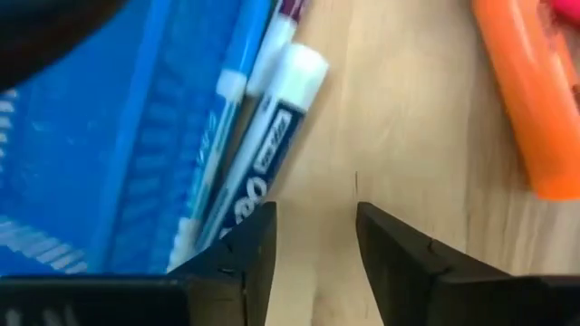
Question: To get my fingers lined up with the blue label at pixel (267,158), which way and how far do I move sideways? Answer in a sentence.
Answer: The left-right offset of the blue label at pixel (267,158) with respect to the end effector is 1.9cm left.

